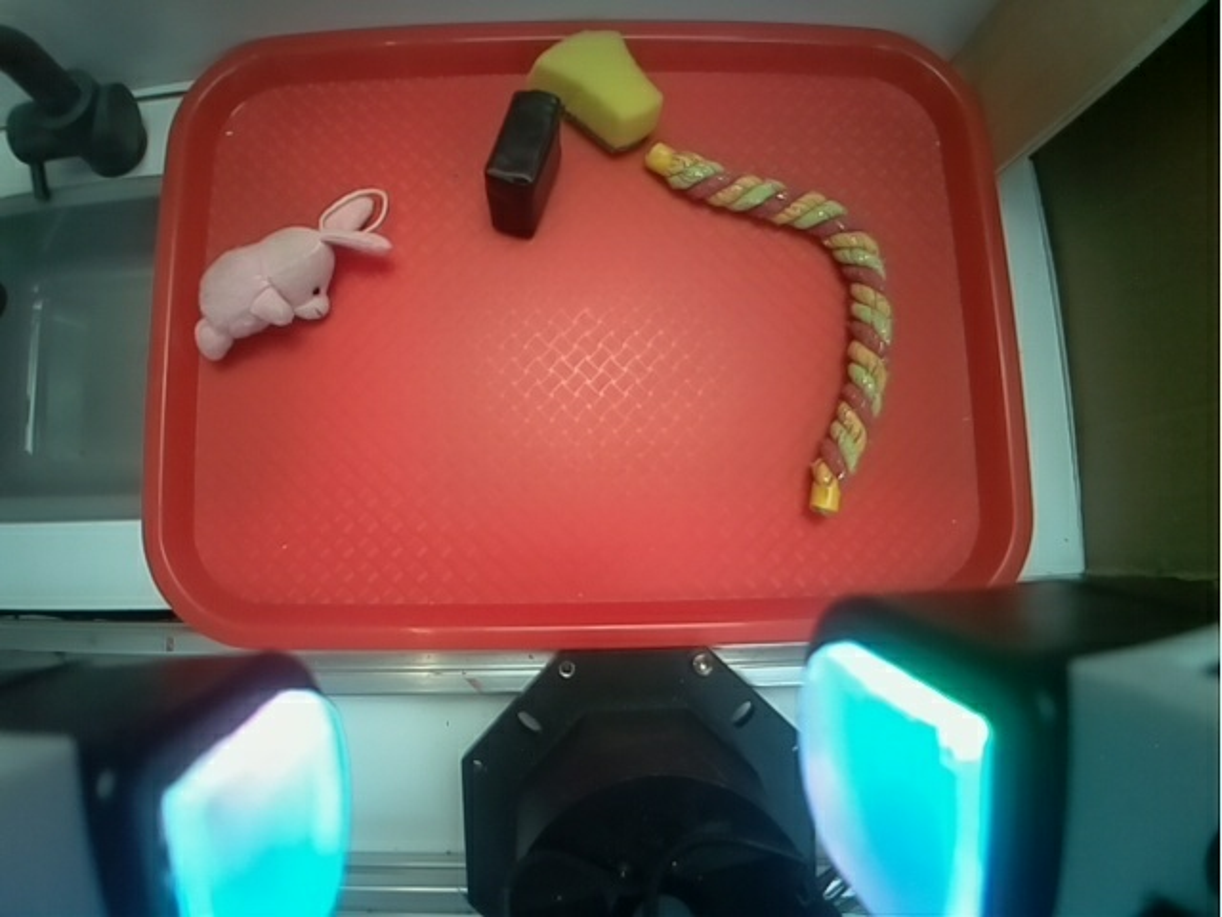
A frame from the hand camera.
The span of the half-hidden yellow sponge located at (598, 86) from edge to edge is 4 cm.
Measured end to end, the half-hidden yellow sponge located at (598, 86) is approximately 6 cm.
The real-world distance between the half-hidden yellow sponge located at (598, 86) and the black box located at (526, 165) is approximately 6 cm.
